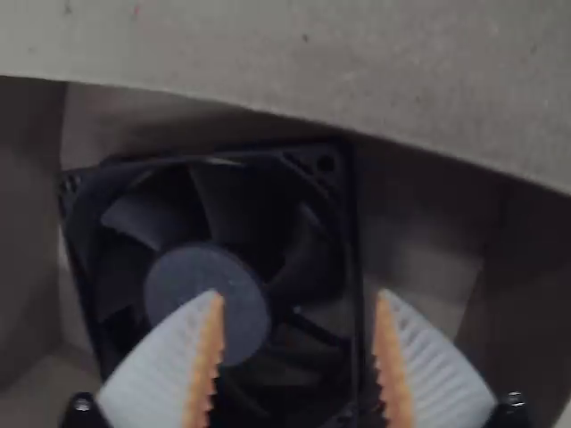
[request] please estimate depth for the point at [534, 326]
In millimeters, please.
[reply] 99
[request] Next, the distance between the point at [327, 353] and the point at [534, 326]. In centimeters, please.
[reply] 7
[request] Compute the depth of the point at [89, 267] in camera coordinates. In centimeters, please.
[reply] 16
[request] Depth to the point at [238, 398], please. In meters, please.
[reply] 0.17
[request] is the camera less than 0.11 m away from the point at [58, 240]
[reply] no
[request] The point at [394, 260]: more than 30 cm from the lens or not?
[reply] no
